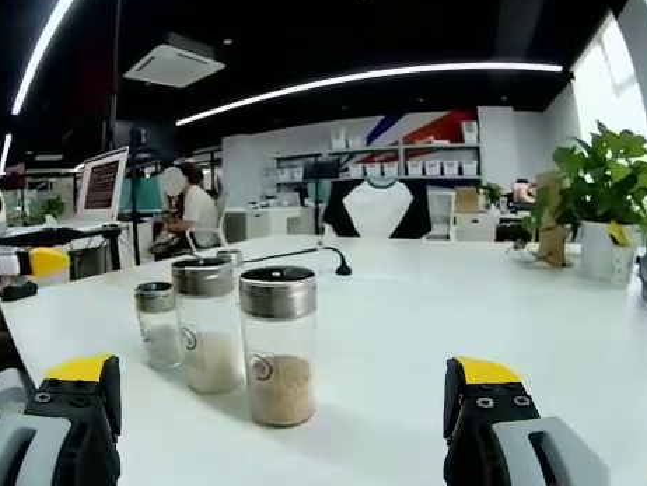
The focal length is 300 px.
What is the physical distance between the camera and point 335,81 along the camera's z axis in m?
3.638

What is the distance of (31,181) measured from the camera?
11.264 ft

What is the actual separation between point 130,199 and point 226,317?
6.512 ft

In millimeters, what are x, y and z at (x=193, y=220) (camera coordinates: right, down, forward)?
(-1050, -178, 2241)

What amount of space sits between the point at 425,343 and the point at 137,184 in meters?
2.069

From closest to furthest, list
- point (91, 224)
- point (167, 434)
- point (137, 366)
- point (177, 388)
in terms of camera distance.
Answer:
point (167, 434)
point (177, 388)
point (137, 366)
point (91, 224)

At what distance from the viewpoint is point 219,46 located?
2634mm

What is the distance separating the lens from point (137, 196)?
1755 millimetres

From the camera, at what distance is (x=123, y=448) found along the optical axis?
13.8cm

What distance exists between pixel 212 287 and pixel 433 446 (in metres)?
0.213

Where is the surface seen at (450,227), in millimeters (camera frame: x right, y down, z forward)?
(1182, -130, 2572)

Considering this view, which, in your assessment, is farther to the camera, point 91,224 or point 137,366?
point 91,224

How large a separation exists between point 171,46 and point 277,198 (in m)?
3.822

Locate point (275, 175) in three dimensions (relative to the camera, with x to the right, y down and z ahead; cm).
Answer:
(-94.6, -133.6, 571.4)

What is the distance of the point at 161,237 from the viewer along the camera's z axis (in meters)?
2.079

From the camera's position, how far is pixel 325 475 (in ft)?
0.490

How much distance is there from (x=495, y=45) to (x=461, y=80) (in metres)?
1.404

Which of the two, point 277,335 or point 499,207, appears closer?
point 277,335

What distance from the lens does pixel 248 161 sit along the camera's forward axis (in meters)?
5.804

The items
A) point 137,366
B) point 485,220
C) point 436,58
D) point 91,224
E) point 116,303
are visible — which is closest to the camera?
point 137,366

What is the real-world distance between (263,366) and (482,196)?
3.208 meters

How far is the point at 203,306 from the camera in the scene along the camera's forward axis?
220 mm

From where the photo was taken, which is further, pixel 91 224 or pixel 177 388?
pixel 91 224
